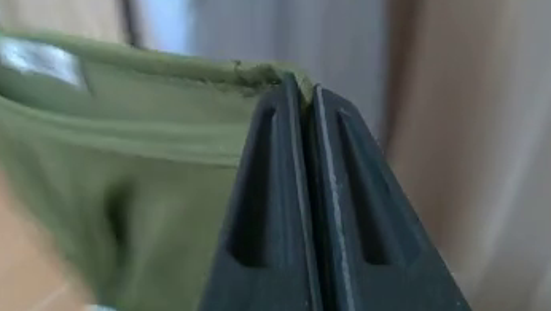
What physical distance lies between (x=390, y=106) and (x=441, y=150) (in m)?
0.103

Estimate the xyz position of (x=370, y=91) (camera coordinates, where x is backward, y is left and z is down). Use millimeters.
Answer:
(-810, -147, -99)

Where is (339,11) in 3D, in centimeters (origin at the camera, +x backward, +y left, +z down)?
(-74.8, -9.3, -20.8)

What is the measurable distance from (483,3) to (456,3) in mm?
33

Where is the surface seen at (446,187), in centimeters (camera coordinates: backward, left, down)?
(-84.3, -27.4, 5.1)

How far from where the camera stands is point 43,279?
110.0 centimetres

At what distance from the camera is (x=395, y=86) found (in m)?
0.786

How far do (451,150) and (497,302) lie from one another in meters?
0.324

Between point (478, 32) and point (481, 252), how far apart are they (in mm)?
402

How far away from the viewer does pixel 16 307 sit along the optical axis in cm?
106.0

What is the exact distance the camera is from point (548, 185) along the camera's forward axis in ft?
2.394

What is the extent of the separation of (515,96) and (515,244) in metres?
0.270

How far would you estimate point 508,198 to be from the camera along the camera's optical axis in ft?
2.573

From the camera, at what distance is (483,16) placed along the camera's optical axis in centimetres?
64.2

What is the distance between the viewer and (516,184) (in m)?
0.762

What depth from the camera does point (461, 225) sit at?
0.880 metres

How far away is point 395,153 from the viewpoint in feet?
2.849
